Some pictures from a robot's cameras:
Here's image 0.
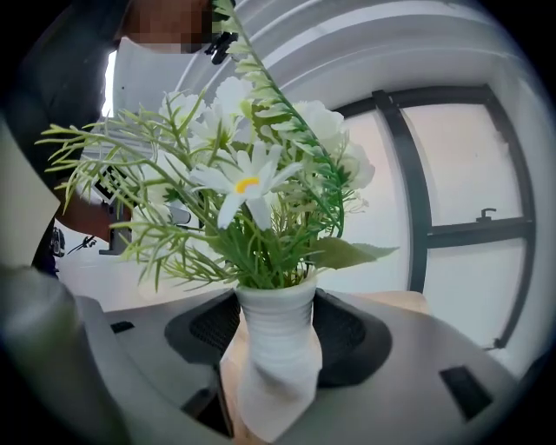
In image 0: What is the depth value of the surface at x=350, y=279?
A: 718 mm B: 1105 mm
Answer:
A
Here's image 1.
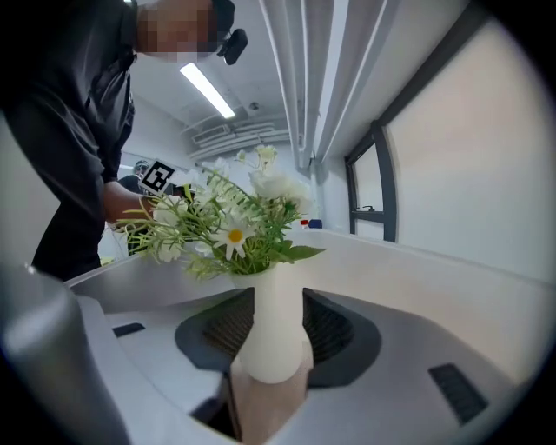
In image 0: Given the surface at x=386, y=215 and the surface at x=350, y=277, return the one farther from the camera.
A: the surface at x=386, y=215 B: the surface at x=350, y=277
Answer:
B
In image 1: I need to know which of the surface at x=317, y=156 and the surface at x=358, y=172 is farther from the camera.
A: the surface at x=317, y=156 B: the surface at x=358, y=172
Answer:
A
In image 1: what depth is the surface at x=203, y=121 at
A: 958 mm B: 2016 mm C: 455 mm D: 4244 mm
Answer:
B
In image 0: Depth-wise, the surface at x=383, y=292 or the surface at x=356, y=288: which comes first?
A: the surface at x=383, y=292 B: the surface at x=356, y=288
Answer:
A
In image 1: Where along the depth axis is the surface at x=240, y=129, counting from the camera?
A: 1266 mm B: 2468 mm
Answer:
B
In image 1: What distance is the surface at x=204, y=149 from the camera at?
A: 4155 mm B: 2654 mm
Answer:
B
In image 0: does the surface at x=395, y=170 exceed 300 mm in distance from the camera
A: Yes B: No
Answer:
A
